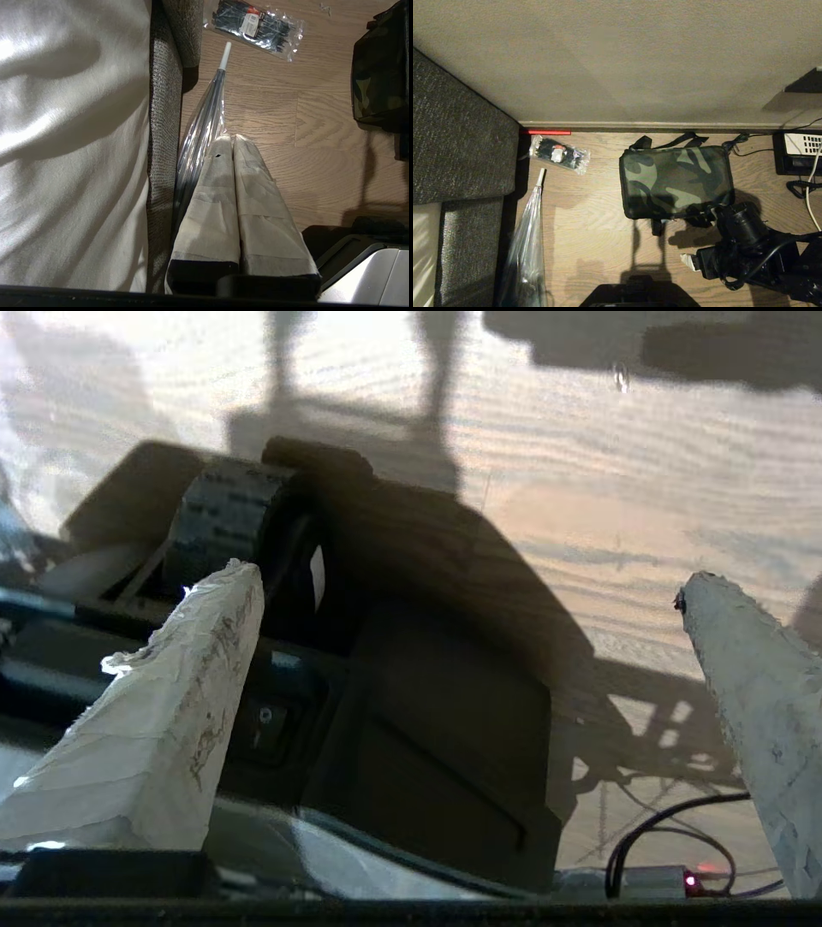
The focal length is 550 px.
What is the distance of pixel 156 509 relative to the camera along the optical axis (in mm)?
494

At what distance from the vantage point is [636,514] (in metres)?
0.377

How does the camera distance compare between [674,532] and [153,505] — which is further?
[153,505]

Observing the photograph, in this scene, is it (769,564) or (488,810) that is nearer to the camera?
(488,810)

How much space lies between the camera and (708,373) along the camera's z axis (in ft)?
0.995

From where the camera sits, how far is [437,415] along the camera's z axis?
36.6cm

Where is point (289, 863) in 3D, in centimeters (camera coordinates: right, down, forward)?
(-5.6, 11.2, 25.1)

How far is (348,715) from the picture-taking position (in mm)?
247

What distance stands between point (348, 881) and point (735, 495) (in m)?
0.328

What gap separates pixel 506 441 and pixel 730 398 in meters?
0.134

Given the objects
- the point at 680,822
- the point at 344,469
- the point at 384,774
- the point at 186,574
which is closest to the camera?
the point at 384,774

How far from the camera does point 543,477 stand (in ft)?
1.235

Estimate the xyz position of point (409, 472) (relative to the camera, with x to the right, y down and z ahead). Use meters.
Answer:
(-0.001, -0.108, 0.401)

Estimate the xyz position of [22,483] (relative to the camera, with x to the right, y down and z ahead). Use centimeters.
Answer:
(-36.4, -12.7, 52.1)

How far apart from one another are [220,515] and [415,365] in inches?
6.07

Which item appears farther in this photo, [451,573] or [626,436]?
[451,573]

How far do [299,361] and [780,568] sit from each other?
1.190 feet

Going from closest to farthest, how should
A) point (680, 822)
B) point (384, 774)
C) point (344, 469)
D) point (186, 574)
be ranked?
point (384, 774) < point (186, 574) < point (344, 469) < point (680, 822)

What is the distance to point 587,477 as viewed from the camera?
36.7 cm

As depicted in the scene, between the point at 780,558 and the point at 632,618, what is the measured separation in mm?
113

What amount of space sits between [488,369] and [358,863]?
28.6 centimetres

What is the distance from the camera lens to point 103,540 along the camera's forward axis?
54.5 cm

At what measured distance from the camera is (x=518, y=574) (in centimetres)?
44.0
